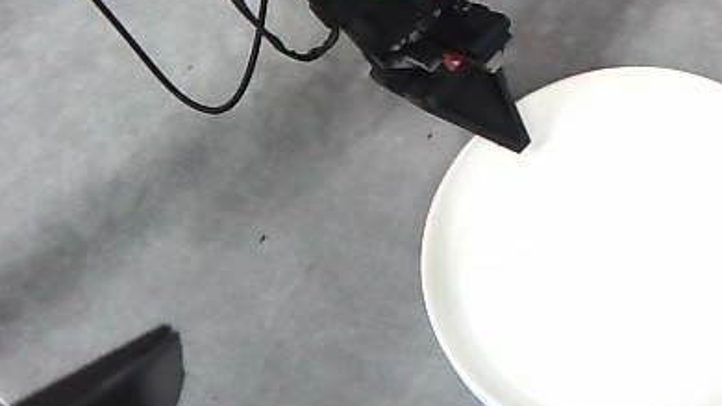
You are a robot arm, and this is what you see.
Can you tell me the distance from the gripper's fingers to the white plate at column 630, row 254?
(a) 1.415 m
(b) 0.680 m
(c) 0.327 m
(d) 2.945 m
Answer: (c) 0.327 m
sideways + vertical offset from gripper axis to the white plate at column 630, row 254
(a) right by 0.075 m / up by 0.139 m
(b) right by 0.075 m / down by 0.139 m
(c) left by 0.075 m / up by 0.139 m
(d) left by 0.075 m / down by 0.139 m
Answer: (b) right by 0.075 m / down by 0.139 m
